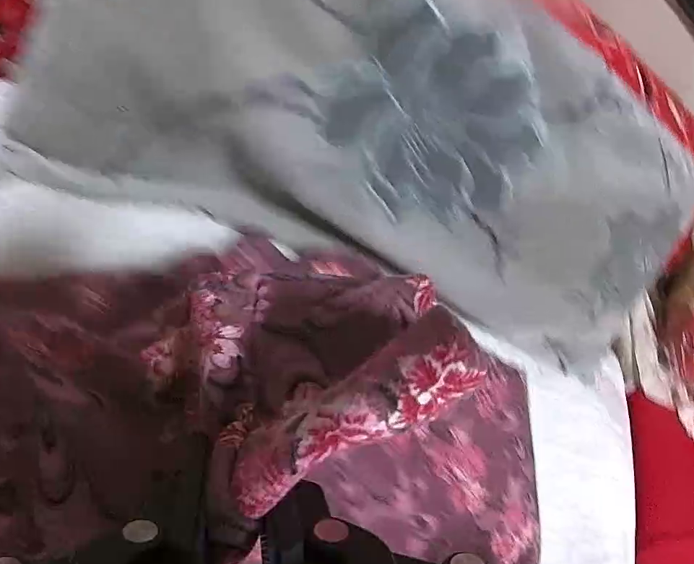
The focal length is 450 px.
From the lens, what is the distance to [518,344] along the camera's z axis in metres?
0.417

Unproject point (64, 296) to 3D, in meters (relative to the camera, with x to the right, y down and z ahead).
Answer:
(-0.147, 0.005, 0.200)

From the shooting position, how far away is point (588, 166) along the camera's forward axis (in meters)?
0.313

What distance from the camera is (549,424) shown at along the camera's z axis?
39.8 cm

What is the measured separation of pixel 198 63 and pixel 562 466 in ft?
1.473

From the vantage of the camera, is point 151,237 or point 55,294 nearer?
point 55,294

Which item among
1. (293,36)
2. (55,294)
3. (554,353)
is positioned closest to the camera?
(55,294)

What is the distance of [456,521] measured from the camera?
274mm

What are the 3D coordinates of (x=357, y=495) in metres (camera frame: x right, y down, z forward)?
(0.011, 0.123, 0.242)

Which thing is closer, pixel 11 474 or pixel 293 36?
pixel 11 474

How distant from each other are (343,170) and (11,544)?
0.277 metres

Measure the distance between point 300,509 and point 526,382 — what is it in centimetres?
37.9

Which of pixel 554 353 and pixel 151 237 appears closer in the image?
pixel 151 237

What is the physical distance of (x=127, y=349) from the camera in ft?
0.658

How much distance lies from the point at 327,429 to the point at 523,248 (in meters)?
0.298

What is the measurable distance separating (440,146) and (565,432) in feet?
1.026

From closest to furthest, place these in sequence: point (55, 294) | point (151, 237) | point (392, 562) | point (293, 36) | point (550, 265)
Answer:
point (392, 562)
point (55, 294)
point (293, 36)
point (151, 237)
point (550, 265)

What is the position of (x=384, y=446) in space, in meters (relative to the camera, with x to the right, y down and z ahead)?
(0.027, 0.103, 0.271)

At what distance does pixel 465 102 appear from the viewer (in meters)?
0.273

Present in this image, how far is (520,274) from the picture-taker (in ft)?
1.160

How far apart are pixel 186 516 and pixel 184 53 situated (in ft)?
0.779

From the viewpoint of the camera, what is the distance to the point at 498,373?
1.186ft

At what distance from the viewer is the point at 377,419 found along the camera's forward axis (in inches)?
3.38
